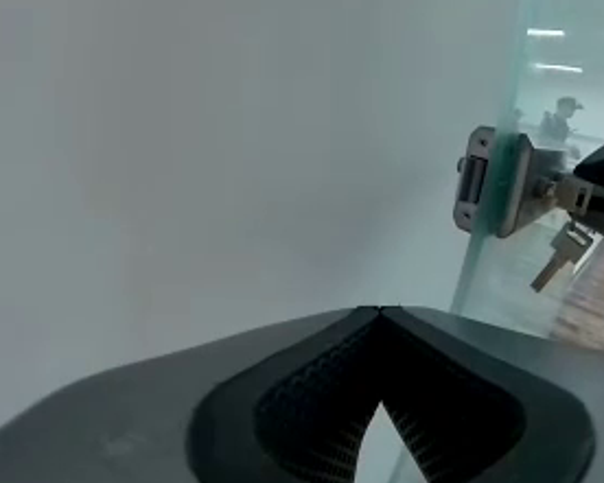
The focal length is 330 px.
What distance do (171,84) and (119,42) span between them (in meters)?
0.033

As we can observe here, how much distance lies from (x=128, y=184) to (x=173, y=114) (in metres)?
0.043

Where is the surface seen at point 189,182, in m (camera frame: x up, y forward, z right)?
(0.031, 0.184, -0.063)

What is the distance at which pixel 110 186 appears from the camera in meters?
0.164

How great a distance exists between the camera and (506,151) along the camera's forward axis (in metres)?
0.157

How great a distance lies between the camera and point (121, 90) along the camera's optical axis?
14.7 centimetres

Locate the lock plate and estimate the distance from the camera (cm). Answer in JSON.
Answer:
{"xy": [478, 180], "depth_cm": 16.6}

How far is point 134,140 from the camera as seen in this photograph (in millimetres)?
160

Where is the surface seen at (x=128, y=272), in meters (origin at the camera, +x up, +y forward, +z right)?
(-0.020, 0.187, -0.097)

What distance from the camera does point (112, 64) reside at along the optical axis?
13.9cm

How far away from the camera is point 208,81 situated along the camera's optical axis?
0.541 feet

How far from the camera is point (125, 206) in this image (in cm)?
17.2

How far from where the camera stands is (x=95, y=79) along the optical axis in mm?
139
